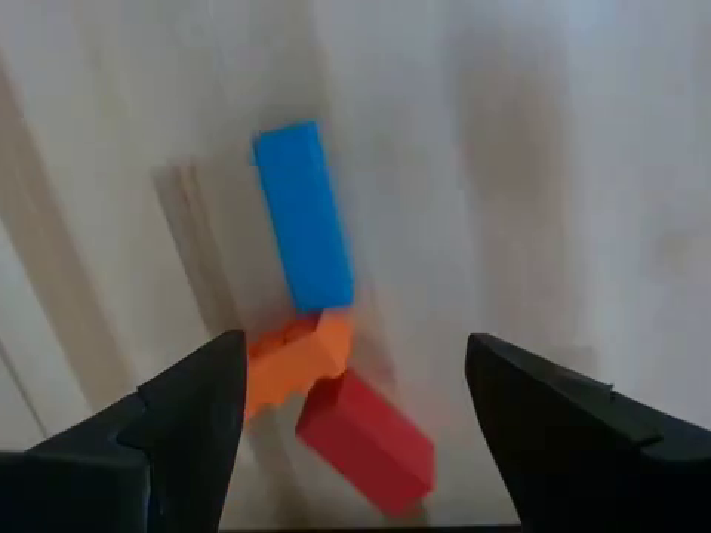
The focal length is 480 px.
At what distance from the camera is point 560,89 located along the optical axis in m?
0.175

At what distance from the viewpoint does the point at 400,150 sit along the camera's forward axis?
0.189m

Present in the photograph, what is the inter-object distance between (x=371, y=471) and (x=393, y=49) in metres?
0.171

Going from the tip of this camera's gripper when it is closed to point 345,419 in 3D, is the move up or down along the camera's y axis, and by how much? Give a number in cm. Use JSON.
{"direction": "down", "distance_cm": 4.5}

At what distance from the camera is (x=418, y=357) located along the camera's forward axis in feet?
0.727

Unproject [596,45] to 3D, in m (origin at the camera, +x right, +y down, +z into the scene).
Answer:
(0.081, -0.075, 0.169)

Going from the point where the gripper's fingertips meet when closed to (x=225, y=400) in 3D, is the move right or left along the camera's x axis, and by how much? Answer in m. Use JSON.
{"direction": "left", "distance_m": 0.025}

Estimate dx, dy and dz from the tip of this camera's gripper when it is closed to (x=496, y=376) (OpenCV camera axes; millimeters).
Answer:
(26, 2, -16)

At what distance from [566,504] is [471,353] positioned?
0.038 metres

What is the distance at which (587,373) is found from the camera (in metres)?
0.213

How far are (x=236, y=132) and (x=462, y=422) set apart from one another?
167 millimetres

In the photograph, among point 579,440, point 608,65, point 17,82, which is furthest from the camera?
point 17,82

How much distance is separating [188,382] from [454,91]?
0.147m

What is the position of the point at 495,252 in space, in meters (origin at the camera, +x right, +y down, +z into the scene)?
(0.056, -0.006, 0.199)

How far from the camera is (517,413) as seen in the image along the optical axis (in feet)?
0.285

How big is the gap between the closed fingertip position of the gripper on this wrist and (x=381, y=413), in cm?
11.9

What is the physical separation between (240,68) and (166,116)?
3.8 cm

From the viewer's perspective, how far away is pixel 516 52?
0.172 m

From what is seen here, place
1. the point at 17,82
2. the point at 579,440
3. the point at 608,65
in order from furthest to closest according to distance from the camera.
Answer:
the point at 17,82 > the point at 608,65 > the point at 579,440

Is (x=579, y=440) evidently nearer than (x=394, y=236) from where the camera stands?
Yes

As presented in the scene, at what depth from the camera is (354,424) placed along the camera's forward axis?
0.662 ft

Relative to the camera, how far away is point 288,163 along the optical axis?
178 mm

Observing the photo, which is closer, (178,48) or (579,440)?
(579,440)

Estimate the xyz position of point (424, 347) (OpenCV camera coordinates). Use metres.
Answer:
(0.030, 0.036, 0.219)

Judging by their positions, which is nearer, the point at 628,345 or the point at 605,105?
the point at 605,105

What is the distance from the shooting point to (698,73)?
0.169 m

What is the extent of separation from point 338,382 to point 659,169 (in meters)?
0.149
